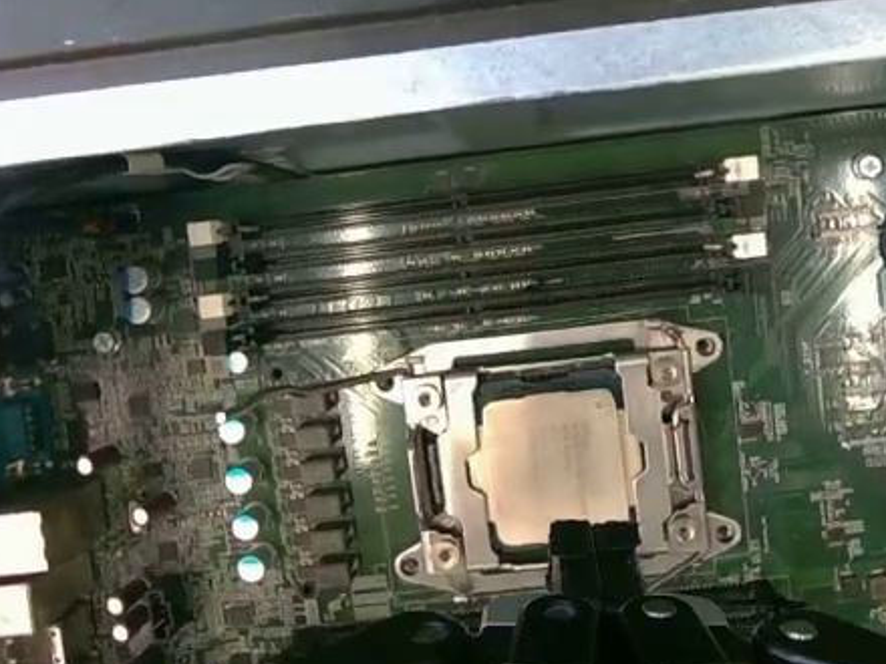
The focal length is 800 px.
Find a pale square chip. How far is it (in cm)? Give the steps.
Position in the image: (558, 457)
Edge pixels: (472, 480), (639, 453)
Apparent size = √((639 - 472)² + (480 - 453)²) = 169 px
Actual size ≈ 4.8 cm
Depth = focal length · actual size / apparent size = 800 · 4.8 / 169 = 22.7 cm
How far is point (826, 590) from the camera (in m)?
0.23
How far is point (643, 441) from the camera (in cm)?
22.6
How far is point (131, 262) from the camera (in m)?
0.23
